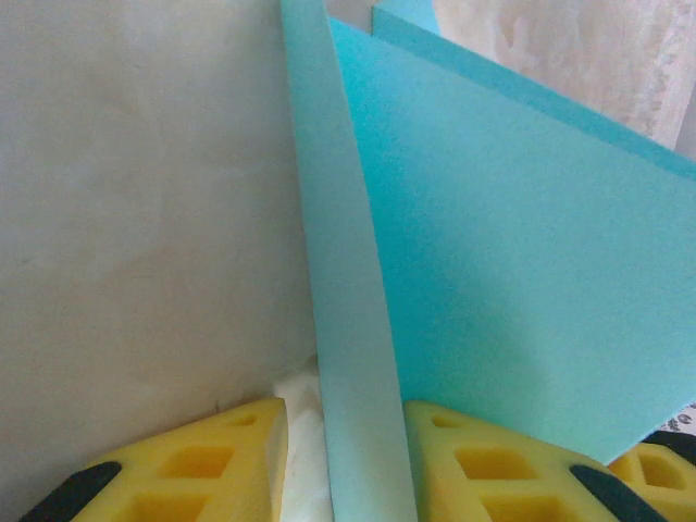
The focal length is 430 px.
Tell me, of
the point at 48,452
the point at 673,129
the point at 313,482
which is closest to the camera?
the point at 48,452

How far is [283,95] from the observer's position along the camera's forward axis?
0.252 feet

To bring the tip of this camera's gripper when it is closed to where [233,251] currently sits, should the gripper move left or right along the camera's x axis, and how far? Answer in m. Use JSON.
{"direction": "left", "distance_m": 0.020}

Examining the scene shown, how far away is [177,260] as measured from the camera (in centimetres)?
7.0

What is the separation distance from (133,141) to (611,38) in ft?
0.812

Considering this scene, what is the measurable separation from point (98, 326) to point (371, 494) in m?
0.067

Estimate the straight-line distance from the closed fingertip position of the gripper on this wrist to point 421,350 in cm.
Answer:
2.5

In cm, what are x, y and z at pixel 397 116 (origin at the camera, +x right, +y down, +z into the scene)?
(1.2, -3.1, 9.0)

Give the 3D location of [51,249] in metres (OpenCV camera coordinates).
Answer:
(-0.038, -0.002, 0.056)

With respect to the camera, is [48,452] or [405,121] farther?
[405,121]

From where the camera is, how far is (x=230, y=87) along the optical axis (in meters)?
0.069

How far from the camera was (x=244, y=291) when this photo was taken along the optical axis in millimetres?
82

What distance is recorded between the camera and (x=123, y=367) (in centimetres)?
6.8

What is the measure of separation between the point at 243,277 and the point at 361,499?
60mm

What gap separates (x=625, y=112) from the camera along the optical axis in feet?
0.921

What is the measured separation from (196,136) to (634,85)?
12.45 inches

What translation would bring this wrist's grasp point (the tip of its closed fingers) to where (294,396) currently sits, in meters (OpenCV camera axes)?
(-0.012, -0.003, 0.007)

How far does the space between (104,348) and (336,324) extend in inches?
1.68

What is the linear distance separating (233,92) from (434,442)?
0.067 metres

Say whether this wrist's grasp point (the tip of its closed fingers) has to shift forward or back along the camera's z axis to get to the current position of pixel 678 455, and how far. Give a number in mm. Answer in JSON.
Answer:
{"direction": "forward", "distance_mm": 34}

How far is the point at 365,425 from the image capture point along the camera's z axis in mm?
89

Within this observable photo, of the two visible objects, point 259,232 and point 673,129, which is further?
point 673,129

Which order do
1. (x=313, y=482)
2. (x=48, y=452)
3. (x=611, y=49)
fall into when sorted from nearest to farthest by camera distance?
1. (x=48, y=452)
2. (x=313, y=482)
3. (x=611, y=49)

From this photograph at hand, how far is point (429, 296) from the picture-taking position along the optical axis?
0.335 ft

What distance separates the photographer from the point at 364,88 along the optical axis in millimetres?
86

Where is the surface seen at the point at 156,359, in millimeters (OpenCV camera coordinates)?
(-31, 16, 72)

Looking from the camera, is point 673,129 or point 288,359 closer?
point 288,359
